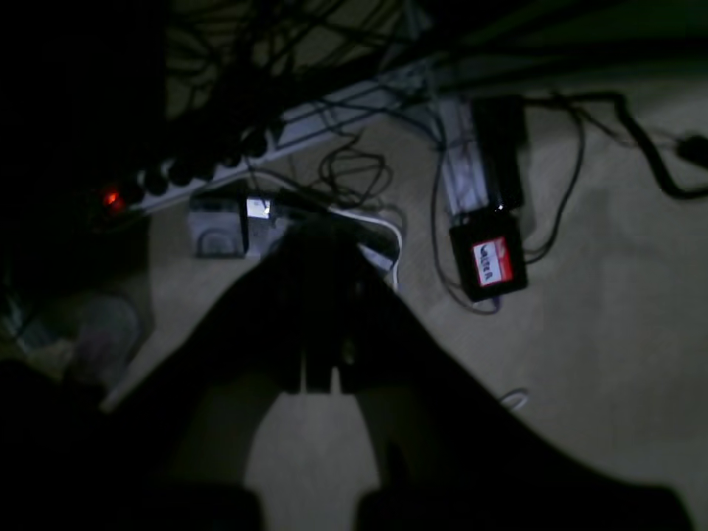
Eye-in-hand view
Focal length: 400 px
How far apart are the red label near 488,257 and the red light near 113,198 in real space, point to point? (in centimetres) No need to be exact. 59 centimetres
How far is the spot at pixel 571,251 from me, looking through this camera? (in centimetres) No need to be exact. 76 centimetres
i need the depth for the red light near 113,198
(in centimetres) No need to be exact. 58 centimetres
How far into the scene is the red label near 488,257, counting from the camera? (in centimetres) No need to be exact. 65 centimetres
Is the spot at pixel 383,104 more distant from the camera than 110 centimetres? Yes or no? no
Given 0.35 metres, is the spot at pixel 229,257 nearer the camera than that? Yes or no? no
